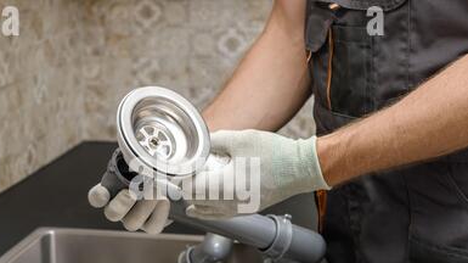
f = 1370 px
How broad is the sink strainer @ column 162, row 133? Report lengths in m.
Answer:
around 0.114 m
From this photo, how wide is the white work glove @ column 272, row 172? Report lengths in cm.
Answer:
around 8.9 cm
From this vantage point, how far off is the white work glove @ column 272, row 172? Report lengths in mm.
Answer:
around 1562 mm
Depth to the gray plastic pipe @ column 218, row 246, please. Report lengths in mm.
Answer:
around 1807 mm
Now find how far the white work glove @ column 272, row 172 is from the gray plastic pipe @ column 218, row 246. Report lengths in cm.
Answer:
around 26.9 cm
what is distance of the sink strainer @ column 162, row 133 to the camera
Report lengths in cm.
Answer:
around 153.0 cm
